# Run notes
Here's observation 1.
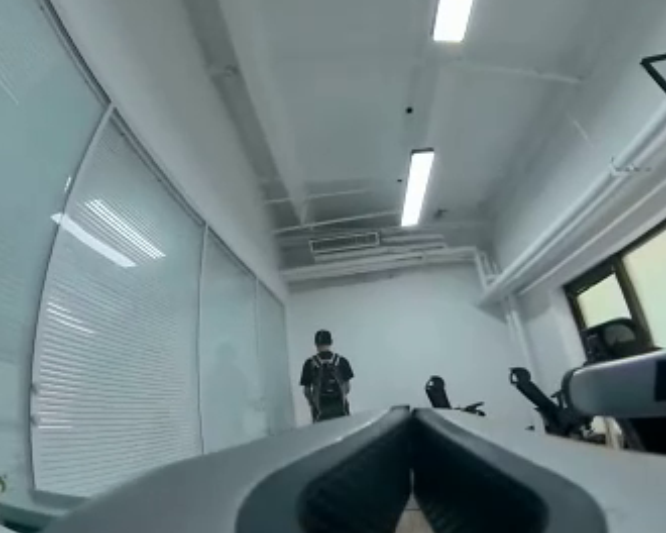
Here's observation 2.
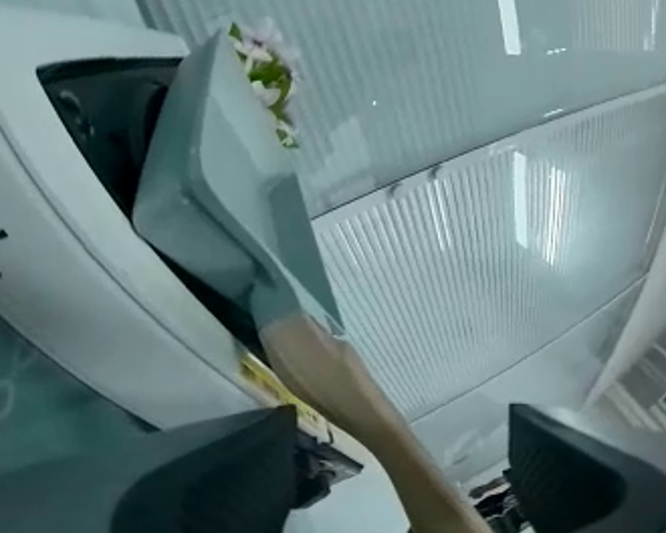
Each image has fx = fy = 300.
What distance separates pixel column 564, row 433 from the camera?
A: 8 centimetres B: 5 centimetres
B
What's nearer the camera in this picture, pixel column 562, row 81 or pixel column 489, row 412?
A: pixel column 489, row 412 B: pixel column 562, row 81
B
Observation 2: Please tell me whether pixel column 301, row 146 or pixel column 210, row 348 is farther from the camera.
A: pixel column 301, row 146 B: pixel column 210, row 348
A
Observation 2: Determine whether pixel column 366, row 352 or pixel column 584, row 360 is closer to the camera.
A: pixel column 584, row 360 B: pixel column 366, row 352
B
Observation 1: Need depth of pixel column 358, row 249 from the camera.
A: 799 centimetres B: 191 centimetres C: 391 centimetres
C
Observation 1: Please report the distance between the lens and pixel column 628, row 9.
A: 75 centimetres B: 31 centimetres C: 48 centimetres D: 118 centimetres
D
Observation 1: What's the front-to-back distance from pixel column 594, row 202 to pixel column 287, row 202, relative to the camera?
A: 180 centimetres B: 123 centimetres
A
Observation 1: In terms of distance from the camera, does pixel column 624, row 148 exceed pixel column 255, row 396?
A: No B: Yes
A
